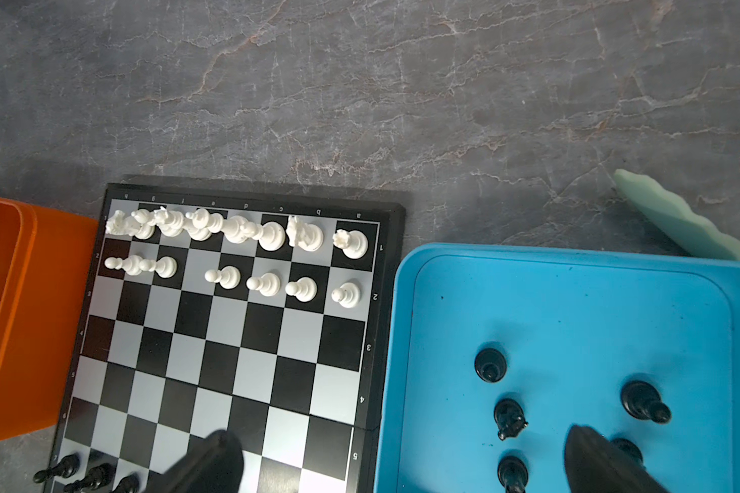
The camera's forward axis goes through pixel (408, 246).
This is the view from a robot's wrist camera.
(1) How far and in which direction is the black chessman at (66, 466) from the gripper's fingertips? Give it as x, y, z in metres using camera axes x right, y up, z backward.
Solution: [-0.264, -0.110, -0.175]
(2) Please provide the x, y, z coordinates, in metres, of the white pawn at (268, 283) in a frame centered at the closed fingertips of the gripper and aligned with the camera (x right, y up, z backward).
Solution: [-0.092, 0.028, -0.146]
